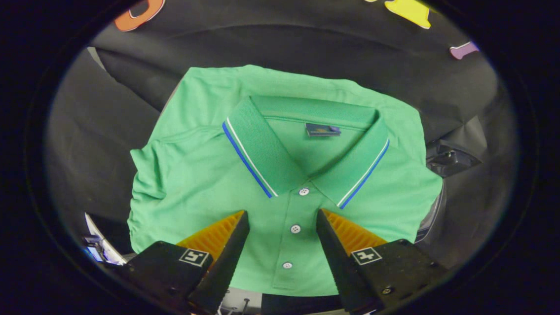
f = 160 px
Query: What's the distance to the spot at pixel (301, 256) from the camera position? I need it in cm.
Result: The camera sees the spot at pixel (301, 256) at a depth of 11.5 centimeters.
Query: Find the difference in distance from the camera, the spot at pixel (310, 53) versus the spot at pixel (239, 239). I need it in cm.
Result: The spot at pixel (310, 53) is more remote from the camera than the spot at pixel (239, 239) by 28.7 centimeters.
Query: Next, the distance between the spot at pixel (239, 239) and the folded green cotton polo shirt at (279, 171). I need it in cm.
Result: The direct distance between the spot at pixel (239, 239) and the folded green cotton polo shirt at (279, 171) works out to 7.1 centimeters.
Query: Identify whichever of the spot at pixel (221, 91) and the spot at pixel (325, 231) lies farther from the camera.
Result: When the spot at pixel (221, 91) and the spot at pixel (325, 231) are compared by camera distance, the farther is the spot at pixel (221, 91).
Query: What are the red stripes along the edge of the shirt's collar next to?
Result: The collar's stripes are blue and white, not red.
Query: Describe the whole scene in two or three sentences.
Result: A green polo shirt with a striped collar and pale buttons lies on dark fabric, seen through a round, fisheye-like view. Two black and yellow gripper fingers with black-and-white square markers reach in from the bottom. Parts of orange, yellow and purple objects show along the top and right edges.
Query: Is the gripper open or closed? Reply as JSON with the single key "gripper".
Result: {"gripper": "open"}
